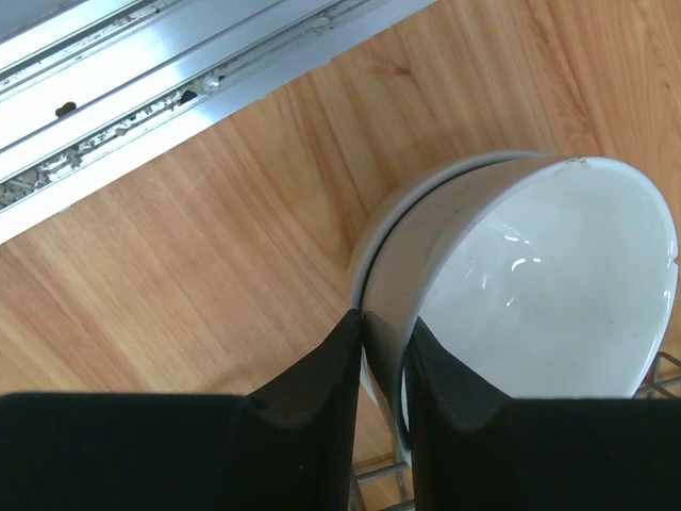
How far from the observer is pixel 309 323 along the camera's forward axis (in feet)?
0.715

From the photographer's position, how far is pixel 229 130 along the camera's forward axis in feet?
0.617

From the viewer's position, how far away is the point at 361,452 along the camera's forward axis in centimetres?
24.4

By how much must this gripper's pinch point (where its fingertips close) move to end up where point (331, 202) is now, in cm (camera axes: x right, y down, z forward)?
(-1.7, -4.3, 5.5)

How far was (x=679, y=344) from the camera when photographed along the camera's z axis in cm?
27.3

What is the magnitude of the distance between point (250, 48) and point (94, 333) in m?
0.135

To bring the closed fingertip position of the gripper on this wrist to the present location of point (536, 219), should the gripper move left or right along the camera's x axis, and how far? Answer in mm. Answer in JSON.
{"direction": "right", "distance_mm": 58}

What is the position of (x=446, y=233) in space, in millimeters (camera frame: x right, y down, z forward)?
(27, -6, 115)

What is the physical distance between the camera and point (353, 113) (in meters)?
0.195

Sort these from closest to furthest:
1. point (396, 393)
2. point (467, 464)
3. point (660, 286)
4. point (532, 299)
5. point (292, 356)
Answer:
point (467, 464), point (396, 393), point (660, 286), point (532, 299), point (292, 356)

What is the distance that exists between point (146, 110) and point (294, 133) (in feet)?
0.198

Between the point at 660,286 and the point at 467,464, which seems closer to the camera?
the point at 467,464

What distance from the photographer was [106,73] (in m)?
0.191

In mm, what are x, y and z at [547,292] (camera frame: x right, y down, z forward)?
(81, 14, 172)

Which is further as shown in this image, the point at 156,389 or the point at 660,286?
the point at 156,389

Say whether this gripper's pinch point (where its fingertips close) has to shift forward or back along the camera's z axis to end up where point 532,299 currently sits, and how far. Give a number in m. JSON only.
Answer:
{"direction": "forward", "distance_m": 0.027}

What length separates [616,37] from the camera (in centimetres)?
20.7

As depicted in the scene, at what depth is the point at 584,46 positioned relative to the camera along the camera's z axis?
20.6cm

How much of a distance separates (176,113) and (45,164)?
56 mm

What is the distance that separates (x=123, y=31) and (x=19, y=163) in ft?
0.219

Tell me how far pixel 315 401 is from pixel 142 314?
0.150 metres

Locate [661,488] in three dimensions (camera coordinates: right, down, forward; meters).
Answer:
(0.021, 0.015, 0.028)

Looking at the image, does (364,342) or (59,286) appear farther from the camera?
(59,286)

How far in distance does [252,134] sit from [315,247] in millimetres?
54

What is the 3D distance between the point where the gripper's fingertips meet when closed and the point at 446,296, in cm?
3.7

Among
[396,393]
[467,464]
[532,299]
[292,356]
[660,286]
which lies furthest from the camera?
[292,356]

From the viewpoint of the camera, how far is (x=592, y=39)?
0.674 ft
